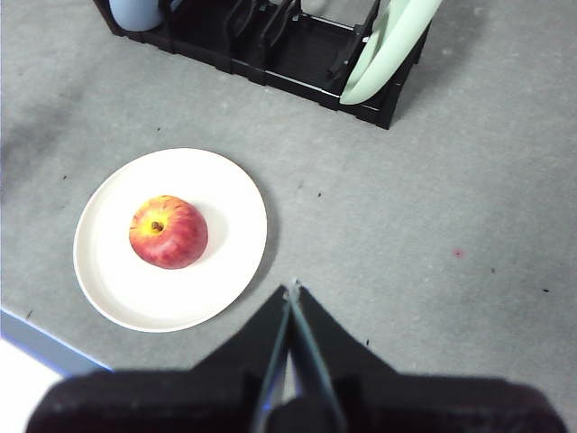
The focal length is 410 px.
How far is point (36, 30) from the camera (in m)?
0.578
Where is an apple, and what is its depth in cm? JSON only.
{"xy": [169, 232], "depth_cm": 38.3}
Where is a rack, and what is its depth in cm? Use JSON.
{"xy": [299, 53], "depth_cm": 53.3}
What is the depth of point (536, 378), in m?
0.382
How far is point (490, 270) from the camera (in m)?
0.421
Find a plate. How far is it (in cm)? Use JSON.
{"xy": [142, 297], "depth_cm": 42.0}
